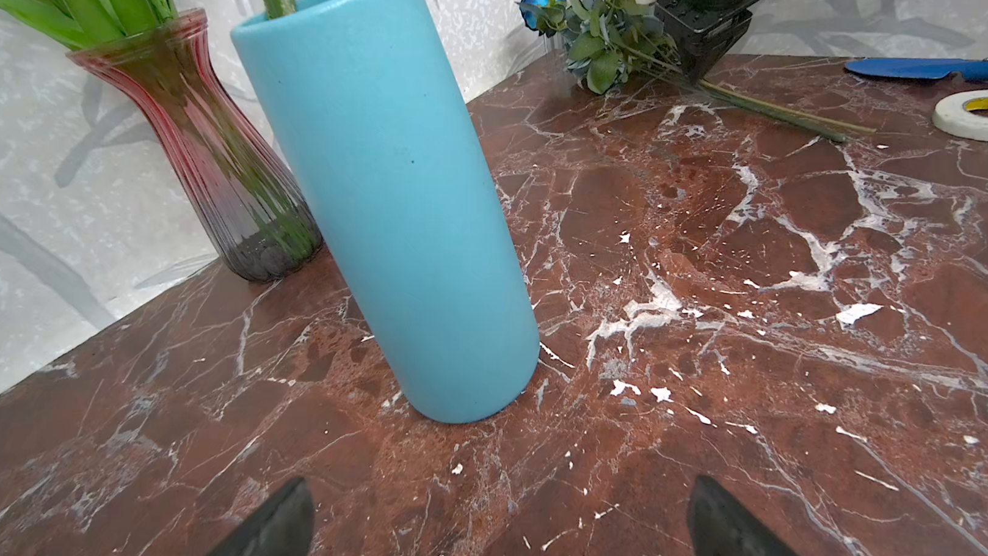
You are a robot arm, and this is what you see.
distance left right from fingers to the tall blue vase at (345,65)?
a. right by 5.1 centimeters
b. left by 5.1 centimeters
b
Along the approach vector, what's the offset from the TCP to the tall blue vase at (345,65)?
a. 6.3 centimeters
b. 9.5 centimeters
b
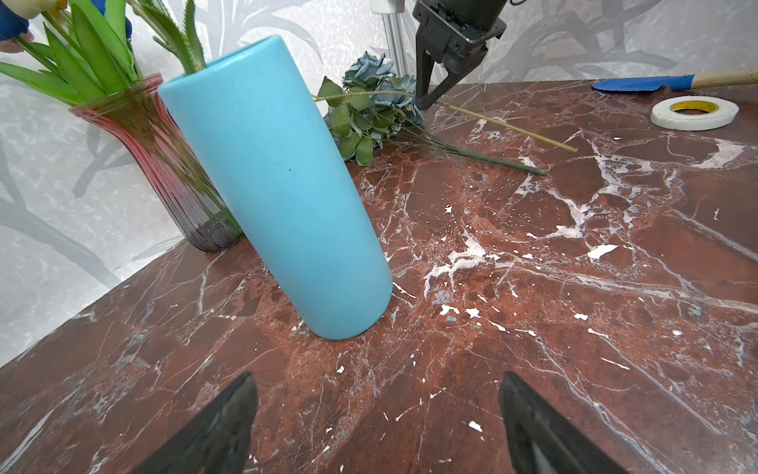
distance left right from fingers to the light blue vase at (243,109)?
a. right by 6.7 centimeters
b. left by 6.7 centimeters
b
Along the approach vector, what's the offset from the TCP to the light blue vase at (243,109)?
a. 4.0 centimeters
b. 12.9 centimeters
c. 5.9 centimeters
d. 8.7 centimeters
d
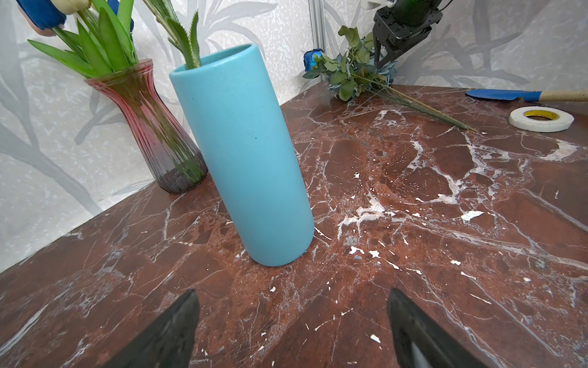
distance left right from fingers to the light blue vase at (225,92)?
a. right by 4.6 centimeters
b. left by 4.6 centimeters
b
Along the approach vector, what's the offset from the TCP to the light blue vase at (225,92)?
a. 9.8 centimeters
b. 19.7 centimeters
a
